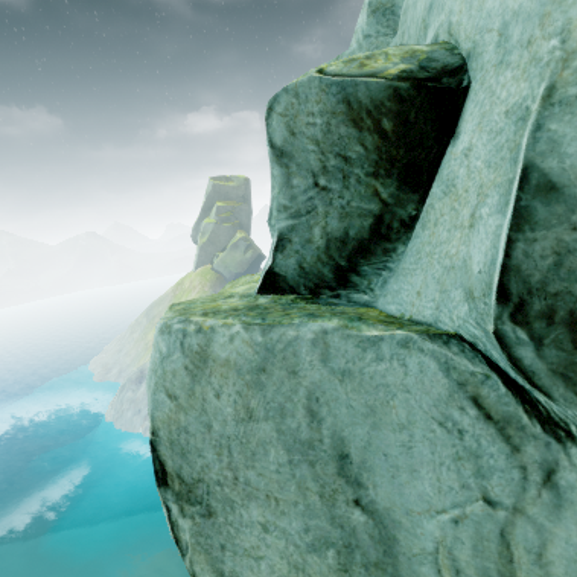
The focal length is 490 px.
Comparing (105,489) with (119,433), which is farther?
(119,433)

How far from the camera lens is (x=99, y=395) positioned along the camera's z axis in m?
66.6

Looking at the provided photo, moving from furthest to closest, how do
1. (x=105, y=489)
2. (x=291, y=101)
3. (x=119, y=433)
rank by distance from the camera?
(x=119, y=433)
(x=105, y=489)
(x=291, y=101)

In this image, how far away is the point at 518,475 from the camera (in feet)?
2.66

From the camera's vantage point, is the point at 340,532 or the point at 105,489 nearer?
the point at 340,532

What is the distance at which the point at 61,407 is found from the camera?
6786 cm

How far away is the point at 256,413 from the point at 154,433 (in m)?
0.31

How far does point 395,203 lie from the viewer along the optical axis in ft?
3.86

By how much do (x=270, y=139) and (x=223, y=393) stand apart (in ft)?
2.21

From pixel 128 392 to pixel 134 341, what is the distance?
23.4 metres

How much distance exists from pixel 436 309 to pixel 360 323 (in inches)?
6.4

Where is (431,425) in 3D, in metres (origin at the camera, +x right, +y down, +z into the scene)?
(0.26, 0.24, 0.89)

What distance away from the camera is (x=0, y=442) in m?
67.8

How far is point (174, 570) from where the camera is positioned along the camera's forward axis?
35.4 meters

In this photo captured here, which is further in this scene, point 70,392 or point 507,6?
point 70,392

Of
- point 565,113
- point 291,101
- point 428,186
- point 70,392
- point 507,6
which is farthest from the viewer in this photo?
point 70,392

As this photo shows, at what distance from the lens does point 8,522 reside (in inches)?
1827

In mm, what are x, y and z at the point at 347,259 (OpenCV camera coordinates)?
(161, -81, 1274)

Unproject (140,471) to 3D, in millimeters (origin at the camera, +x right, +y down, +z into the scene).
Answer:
(-11601, 14460, 42142)

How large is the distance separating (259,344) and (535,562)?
633mm

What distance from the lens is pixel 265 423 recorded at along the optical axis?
1072 millimetres

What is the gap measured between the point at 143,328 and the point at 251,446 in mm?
76039

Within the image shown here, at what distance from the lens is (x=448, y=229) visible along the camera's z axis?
101 cm
